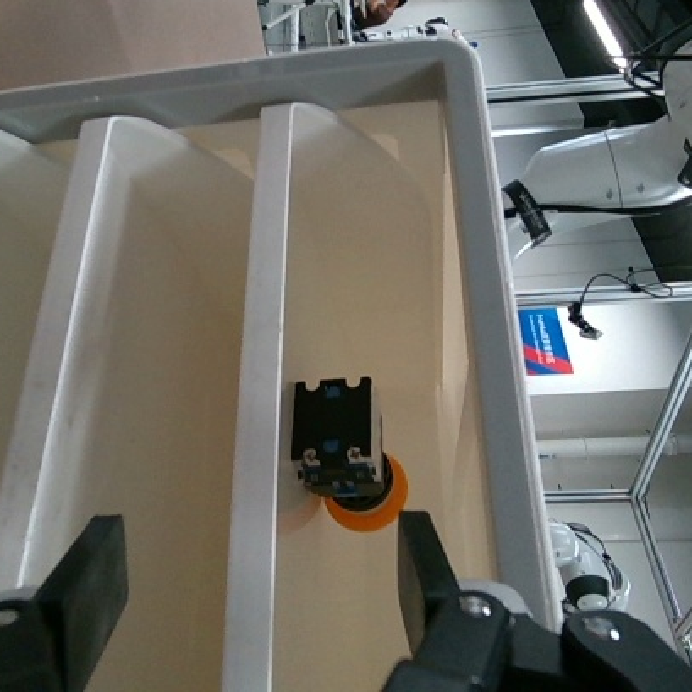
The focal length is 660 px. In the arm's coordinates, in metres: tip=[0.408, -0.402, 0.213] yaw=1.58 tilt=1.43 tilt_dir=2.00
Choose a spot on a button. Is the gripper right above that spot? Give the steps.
Button: pixel (340, 454)
Where the gripper would land: (261, 541)
Gap right in the picture: about 0.065 m
Gap up in the picture: about 0.026 m
Picture right, in the arm's axes = (cos(yaw), sin(yaw)) = (cos(1.58), sin(1.58)) = (-0.009, 1.000)
Picture up, in the arm's axes = (-sin(yaw), cos(yaw)) = (-1.000, -0.009)
Move = gap right * picture right + gap up * picture up = 0.065 * (-0.009, 1.000) + 0.026 * (-1.000, -0.009) = (-0.027, 0.065) m
Target = tip + move = (0.408, -0.402) + (-0.027, 0.065) = (0.381, -0.337) m
Length of the move = sqrt((-0.027)^2 + 0.065^2) = 0.070 m
Lined up (within 0.02 m)? 0.070 >= 0.02, so no
